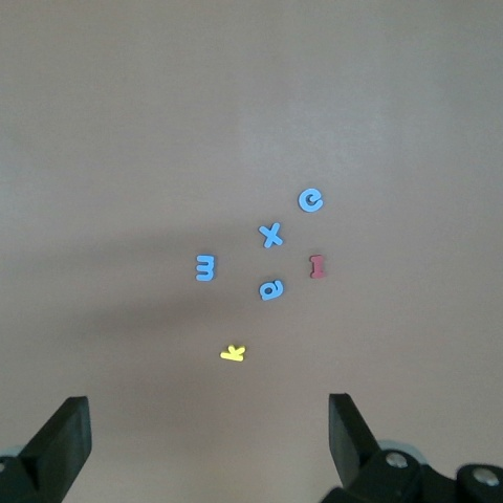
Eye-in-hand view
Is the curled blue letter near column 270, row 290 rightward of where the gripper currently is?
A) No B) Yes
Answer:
B
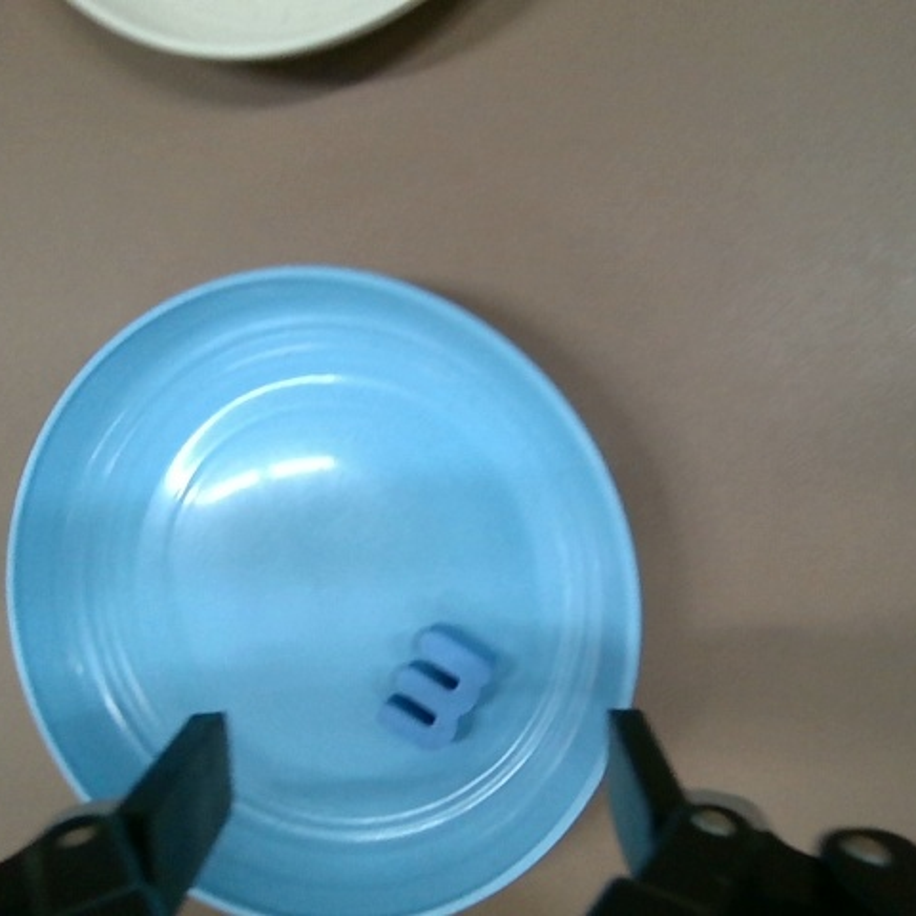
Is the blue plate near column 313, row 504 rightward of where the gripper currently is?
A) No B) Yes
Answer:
A
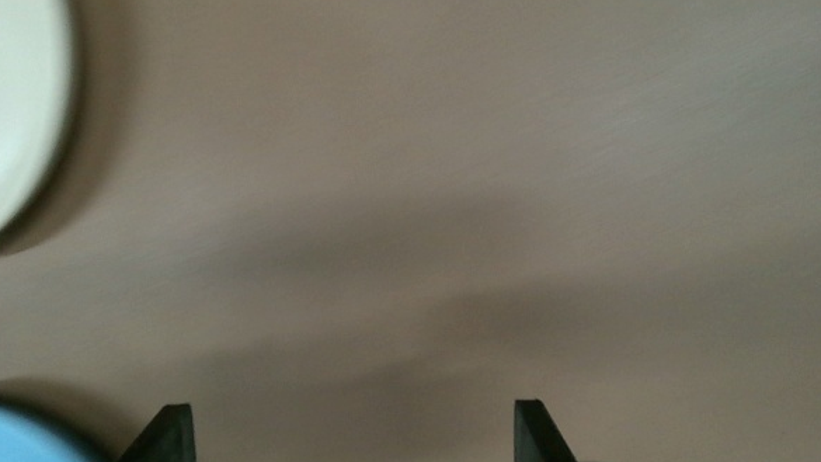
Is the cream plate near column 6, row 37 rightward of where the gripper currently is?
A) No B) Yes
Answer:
A
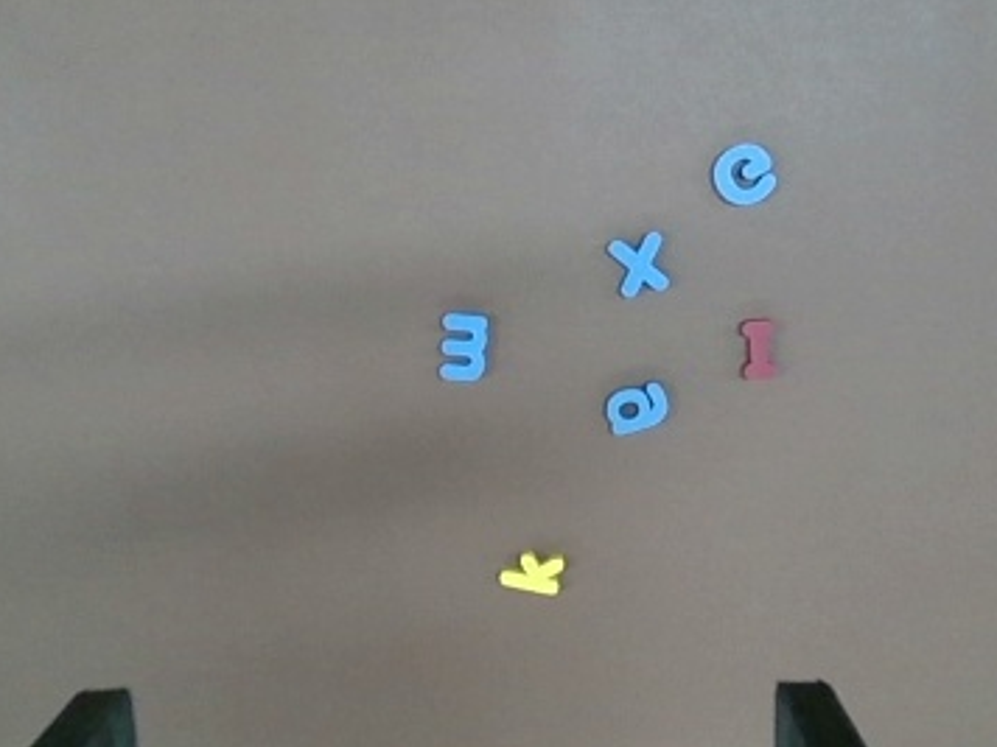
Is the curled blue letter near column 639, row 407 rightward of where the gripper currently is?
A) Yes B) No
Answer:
A
